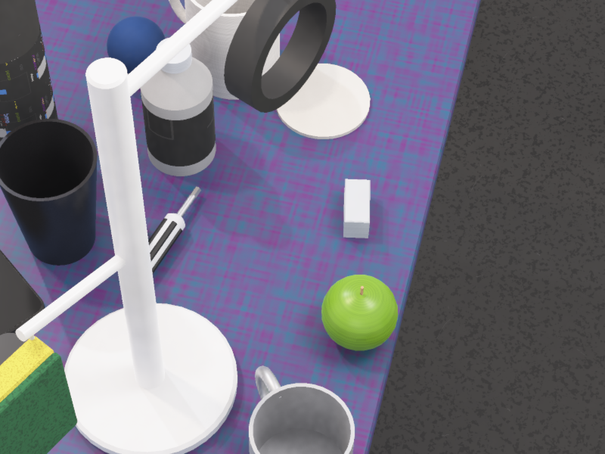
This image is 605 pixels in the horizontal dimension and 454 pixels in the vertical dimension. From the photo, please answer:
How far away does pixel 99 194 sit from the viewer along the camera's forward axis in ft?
4.19

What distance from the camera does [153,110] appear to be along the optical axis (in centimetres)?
122.3

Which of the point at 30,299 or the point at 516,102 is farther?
the point at 516,102

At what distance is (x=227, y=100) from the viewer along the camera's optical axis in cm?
134.3

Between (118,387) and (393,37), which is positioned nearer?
(118,387)

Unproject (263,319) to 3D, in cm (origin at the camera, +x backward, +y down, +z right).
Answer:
(-120.5, 7.9, -3.3)

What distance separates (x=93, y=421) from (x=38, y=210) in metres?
0.18

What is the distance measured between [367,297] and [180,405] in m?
0.18

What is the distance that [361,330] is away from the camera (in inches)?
45.16

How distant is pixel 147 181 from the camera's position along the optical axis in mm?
1286

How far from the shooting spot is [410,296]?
2235 millimetres

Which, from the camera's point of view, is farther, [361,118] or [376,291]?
[361,118]

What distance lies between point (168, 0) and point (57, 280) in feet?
1.13

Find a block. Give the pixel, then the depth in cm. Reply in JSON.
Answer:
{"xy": [356, 209], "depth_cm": 124.1}

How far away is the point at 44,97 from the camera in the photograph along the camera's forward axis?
123.5 cm

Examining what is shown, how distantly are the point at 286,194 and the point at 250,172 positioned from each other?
1.62 inches

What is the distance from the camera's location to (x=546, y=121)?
2.44 m

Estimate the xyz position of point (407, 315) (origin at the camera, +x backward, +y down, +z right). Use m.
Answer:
(-2.215, 0.139, 0.165)
